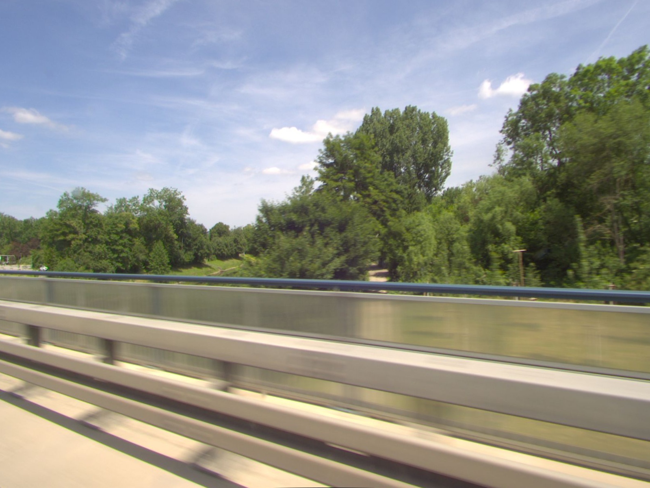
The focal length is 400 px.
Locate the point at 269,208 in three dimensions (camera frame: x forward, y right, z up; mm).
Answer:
(27569, -3820, 2374)

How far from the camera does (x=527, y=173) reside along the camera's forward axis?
141 feet

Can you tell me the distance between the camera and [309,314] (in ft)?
76.4

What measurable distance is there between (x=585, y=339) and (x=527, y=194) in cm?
2443

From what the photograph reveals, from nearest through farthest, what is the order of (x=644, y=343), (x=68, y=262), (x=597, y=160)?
(x=644, y=343) → (x=597, y=160) → (x=68, y=262)

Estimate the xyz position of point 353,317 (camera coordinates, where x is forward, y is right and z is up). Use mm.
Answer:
(34689, 2444, -6138)

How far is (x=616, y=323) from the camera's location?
24702mm

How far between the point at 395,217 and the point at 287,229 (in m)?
18.5

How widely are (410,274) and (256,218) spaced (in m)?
19.7

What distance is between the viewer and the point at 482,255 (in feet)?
133

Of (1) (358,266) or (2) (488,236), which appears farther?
(2) (488,236)

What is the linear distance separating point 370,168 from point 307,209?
1687cm

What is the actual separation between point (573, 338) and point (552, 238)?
17.0m

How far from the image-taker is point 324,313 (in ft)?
83.0

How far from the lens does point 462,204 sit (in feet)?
167

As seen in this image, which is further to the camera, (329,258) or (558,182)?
(558,182)

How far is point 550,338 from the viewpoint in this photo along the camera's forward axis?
23.1 m

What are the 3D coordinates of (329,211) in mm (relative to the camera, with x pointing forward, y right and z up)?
(27360, 287, 2147)

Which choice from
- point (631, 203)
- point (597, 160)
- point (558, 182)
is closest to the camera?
point (631, 203)

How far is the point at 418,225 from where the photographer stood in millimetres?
42526

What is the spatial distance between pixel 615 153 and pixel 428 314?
19364 mm

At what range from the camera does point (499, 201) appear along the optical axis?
39091 mm

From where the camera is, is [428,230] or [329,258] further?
[428,230]
